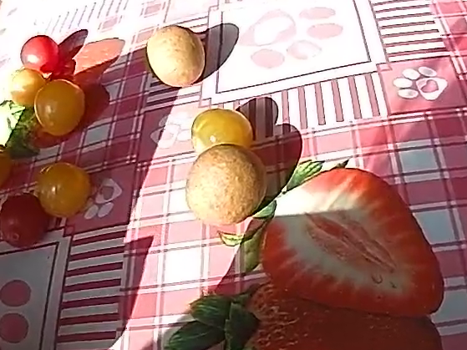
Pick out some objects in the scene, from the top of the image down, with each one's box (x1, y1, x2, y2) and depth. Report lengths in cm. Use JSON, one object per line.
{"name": "small brown potato", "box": [146, 25, 206, 87], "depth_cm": 19.5}
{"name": "red cherry tomato", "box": [20, 35, 60, 75], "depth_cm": 23.6}
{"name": "yellow cherry tomato", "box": [33, 79, 84, 137], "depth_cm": 20.3}
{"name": "yellow cherry tomato", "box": [191, 109, 253, 153], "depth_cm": 17.0}
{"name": "small brown potato", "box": [185, 144, 266, 227], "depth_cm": 15.3}
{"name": "yellow cherry tomato", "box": [35, 162, 91, 219], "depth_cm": 17.9}

